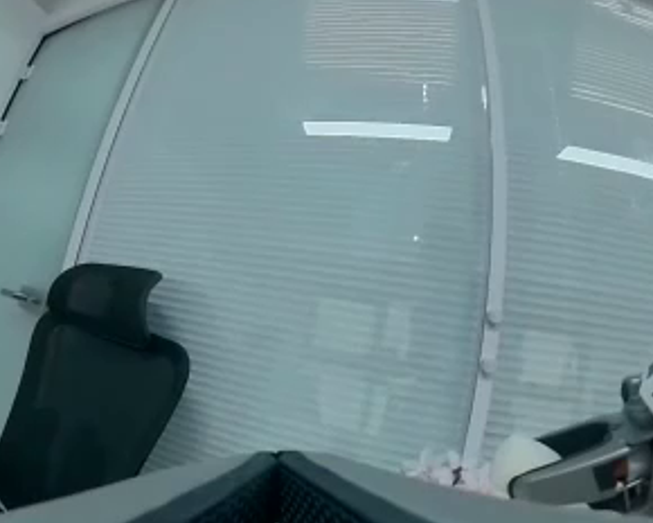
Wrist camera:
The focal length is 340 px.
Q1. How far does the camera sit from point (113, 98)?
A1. 1002 mm.

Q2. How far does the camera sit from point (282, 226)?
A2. 790 mm.

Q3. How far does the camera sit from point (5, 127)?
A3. 1147 mm.

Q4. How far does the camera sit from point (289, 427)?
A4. 672 mm.

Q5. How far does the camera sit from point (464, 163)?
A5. 767 mm.

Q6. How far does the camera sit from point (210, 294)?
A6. 774 mm.

